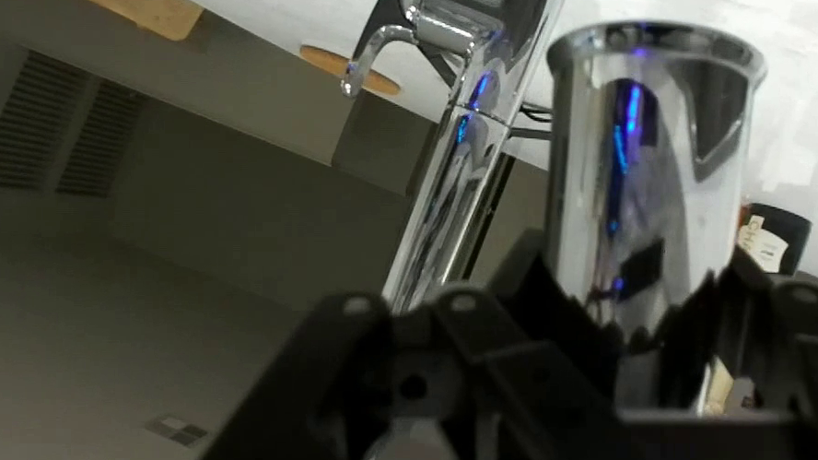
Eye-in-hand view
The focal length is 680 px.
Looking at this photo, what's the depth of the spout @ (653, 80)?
In this image, the depth of the spout @ (653, 80) is roughly 13.2 cm.
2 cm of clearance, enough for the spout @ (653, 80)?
no
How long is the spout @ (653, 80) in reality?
Judging from the image, the spout @ (653, 80) is about 6.0 cm long.
